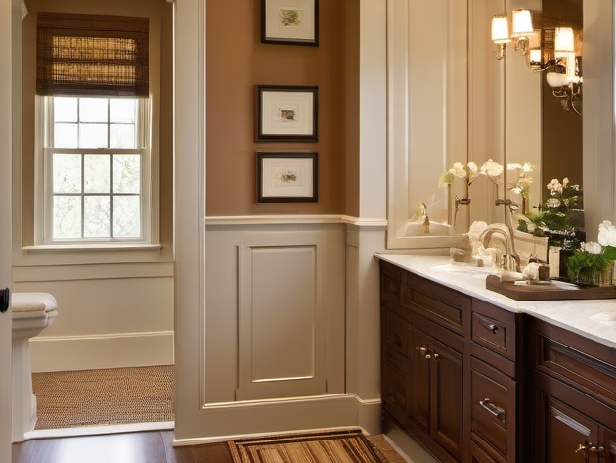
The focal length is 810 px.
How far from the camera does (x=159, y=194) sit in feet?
18.6

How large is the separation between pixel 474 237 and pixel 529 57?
0.89 metres

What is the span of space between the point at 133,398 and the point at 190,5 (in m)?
2.33

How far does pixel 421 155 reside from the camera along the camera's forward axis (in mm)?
4136

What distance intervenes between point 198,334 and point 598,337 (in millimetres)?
2347

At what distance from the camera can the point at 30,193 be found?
5.50m

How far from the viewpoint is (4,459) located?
2.88 m

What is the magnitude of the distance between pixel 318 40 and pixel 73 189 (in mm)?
2277

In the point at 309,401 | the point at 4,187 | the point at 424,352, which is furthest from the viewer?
the point at 309,401

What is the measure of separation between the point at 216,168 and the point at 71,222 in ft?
6.23

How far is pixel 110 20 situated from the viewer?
5.45 metres

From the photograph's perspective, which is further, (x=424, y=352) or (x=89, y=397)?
(x=89, y=397)

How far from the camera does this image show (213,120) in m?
4.12

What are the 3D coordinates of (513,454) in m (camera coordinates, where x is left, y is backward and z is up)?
(-0.71, -2.76, -0.76)

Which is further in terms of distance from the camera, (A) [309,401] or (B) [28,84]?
(B) [28,84]

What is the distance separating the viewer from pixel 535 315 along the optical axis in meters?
2.67

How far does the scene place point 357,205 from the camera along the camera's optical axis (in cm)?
409

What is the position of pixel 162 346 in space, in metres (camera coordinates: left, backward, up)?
(1.00, -5.70, -0.79)

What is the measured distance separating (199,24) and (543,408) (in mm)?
2503

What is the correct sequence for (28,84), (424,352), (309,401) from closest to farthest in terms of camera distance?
(424,352) → (309,401) → (28,84)

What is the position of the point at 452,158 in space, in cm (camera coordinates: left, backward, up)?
(-75, -417, 38)

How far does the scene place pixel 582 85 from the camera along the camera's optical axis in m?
3.29

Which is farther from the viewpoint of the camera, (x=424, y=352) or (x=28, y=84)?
(x=28, y=84)
